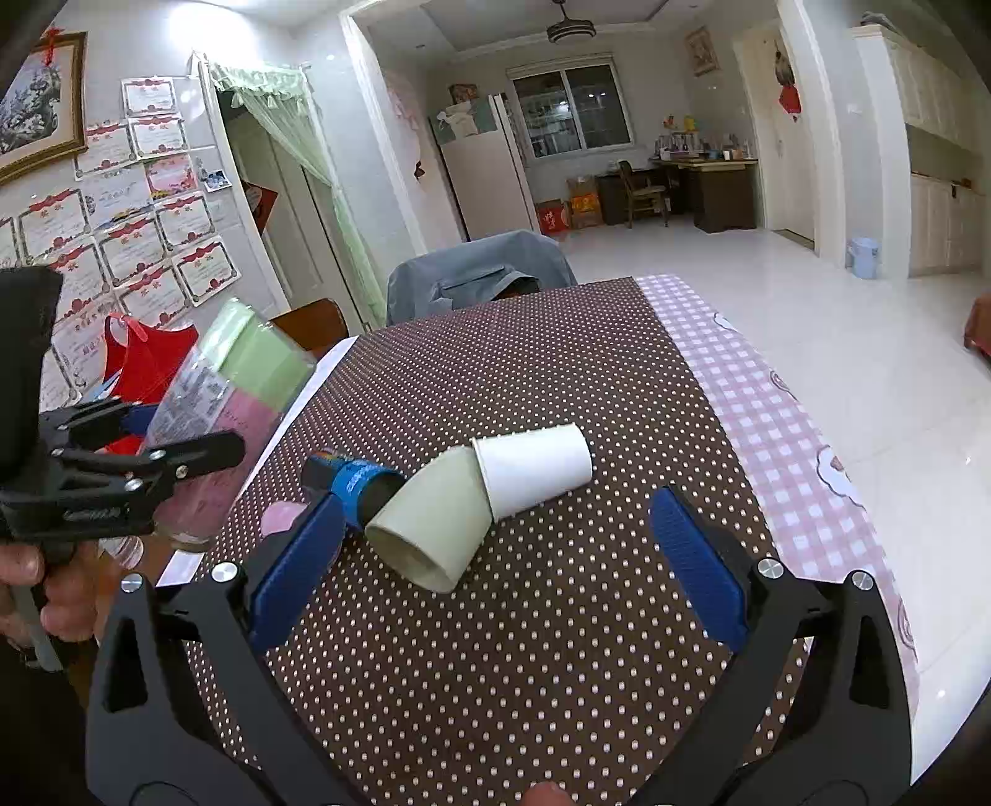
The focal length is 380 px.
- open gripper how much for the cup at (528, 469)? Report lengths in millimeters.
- roughly 57 millimeters
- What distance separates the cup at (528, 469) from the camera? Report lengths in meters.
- 0.289 meters.
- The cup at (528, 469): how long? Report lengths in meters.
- close to 0.088 meters
